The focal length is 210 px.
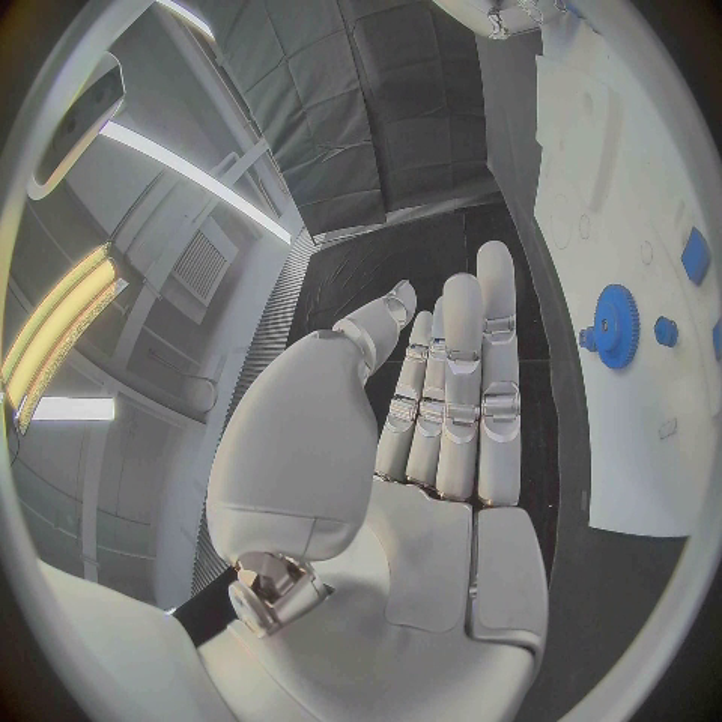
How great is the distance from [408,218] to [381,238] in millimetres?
199

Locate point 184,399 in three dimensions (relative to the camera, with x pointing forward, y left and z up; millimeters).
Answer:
(1286, 1489, -239)

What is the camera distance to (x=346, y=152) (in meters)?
0.84

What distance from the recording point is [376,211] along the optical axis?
1109 millimetres

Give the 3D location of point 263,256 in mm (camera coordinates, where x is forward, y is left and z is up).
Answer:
(1988, 1120, 941)

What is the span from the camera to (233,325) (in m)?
1.72

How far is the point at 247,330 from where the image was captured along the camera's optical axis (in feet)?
5.99

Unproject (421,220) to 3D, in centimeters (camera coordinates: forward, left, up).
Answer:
(108.2, -33.3, 67.8)

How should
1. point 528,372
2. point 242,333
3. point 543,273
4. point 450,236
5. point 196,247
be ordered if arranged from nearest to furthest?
point 543,273 → point 528,372 → point 450,236 → point 196,247 → point 242,333

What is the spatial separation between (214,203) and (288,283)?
925mm

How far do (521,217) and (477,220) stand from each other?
80.3cm

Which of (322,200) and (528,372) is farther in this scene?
(322,200)

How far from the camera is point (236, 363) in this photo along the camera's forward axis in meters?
1.64

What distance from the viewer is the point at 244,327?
180.2 centimetres

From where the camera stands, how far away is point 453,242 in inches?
37.66

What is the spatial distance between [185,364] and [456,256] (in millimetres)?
2059

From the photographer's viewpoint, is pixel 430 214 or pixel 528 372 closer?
pixel 528 372

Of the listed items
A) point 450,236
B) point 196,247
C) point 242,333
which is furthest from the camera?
point 242,333

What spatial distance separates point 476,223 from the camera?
942mm

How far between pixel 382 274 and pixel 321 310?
37.8 centimetres

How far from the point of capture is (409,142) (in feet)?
2.55

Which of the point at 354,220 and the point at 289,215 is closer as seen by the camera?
the point at 354,220

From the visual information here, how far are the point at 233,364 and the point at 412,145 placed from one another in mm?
1867
